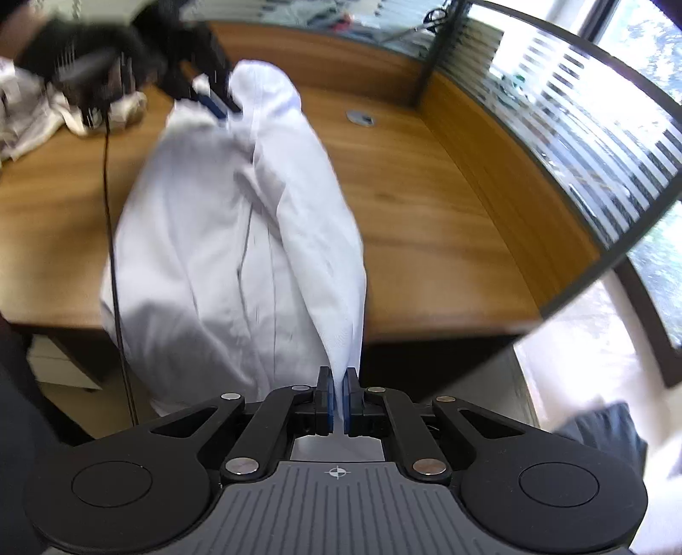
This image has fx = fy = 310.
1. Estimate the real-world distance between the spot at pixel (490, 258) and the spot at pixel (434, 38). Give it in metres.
0.542 metres
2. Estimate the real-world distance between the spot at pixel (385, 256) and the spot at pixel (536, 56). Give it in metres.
0.459 metres
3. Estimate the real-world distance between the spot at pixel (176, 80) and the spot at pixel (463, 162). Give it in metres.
0.507 metres
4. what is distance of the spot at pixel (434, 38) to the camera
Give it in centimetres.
53.5 centimetres
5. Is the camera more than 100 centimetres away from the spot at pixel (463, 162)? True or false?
false
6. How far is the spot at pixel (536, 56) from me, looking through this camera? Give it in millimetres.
352 millimetres
